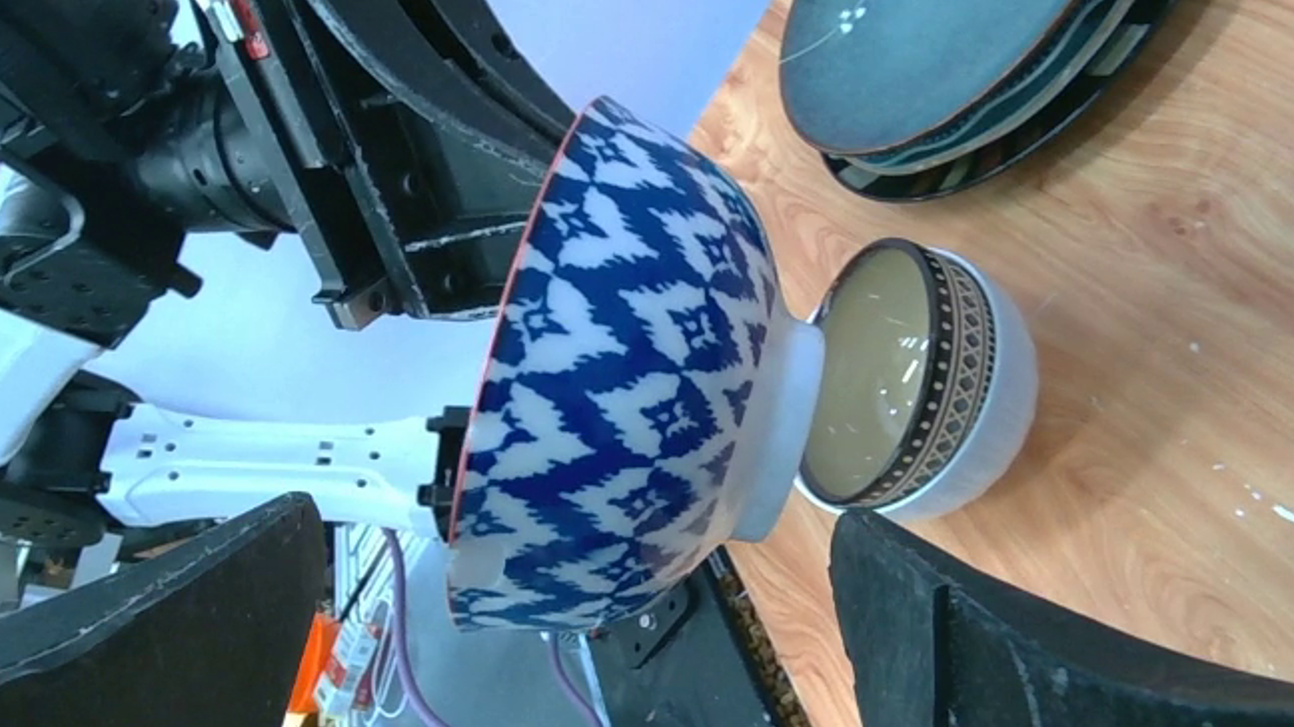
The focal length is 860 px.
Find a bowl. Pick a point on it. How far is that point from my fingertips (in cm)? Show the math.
Where the fingertips would meet: pixel (574, 514), depth ≈ 14.9 cm
Bowl: pixel (655, 360), depth ≈ 13.5 cm
Ahead = object depth − fingertip depth = 13.5 − 14.9 = -1.4 cm
Right of the fingertips ≈ 1.3 cm
Down from the fingertips ≈ -2.6 cm
Total distance = √(ahead² + right² + down²) = √((-1.4)² + 1.3² + (-2.6)²) = 3.2 cm
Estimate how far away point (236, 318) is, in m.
0.770
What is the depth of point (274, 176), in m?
0.227
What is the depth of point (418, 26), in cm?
22.2
